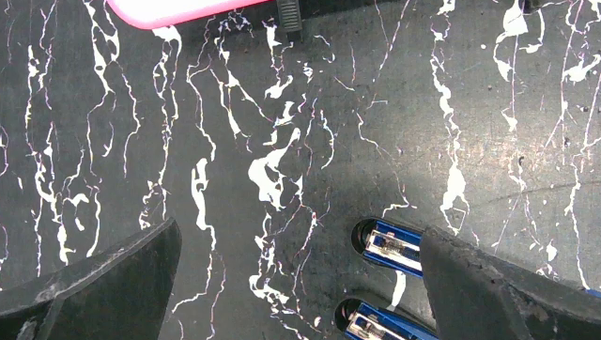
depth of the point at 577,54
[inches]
The depth is 9.6 in.

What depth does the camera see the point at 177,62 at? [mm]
About 310 mm.

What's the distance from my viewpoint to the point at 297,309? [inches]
I'd estimate 11.0 in.

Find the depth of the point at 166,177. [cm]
Roughly 30.9 cm from the viewpoint.

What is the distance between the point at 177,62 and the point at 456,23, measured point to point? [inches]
About 7.9 in.

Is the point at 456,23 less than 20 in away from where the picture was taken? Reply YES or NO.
YES.

